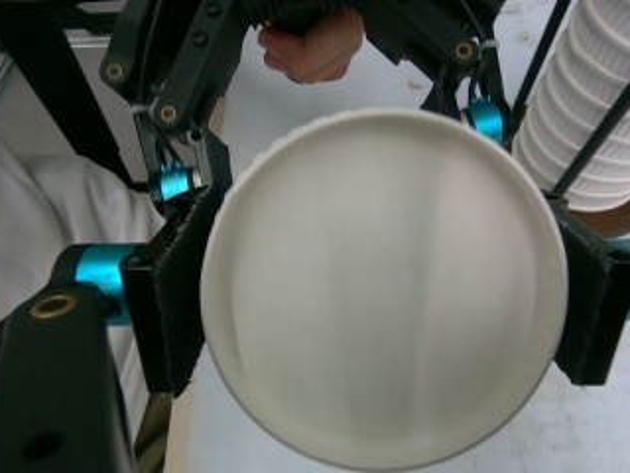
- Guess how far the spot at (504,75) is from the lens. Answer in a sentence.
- The camera is 0.327 m from the spot at (504,75).
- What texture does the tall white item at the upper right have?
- It has raised rings or ridges running around it.
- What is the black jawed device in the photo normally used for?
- Gripping and holding objects
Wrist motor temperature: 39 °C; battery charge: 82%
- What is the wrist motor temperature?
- 39 °C
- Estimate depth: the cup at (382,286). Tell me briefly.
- Around 0.080 m.
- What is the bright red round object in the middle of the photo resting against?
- The round object in the middle is off-white, not bright red, and it is between two black jaws.
